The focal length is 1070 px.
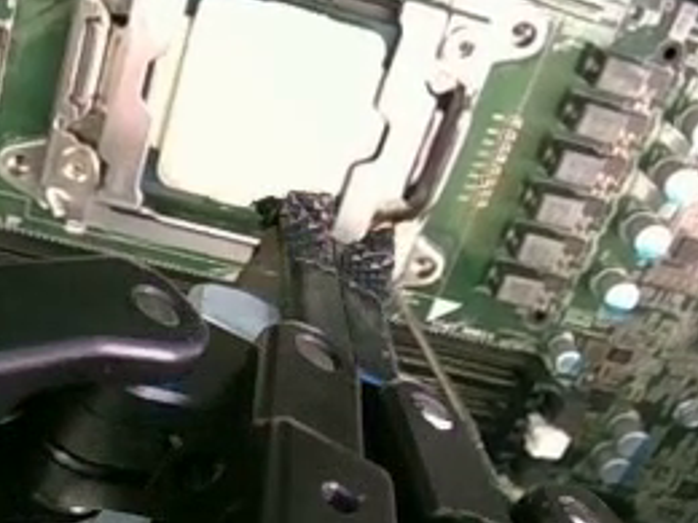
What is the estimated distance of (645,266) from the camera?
25.8cm

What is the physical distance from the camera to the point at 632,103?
9.31 inches

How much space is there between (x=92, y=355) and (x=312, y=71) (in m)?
0.128

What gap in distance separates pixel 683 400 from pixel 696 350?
0.016 m

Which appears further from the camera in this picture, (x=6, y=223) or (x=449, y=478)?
(x=6, y=223)

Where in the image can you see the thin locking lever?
[449, 384]

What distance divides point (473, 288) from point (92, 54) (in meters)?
0.102

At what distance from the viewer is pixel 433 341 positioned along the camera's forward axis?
257 mm

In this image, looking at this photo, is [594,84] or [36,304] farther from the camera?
[594,84]

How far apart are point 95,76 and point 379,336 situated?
0.339 feet

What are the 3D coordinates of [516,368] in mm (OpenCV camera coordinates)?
(40, 26, 263)

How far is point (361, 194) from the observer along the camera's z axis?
0.760 feet

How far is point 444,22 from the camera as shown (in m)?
0.217

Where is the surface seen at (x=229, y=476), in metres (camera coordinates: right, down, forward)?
(-0.012, 0.021, 0.102)

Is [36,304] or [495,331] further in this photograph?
[495,331]

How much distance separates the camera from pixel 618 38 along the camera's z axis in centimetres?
23.1

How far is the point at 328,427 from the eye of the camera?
105 mm

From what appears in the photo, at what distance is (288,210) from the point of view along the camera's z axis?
0.528ft
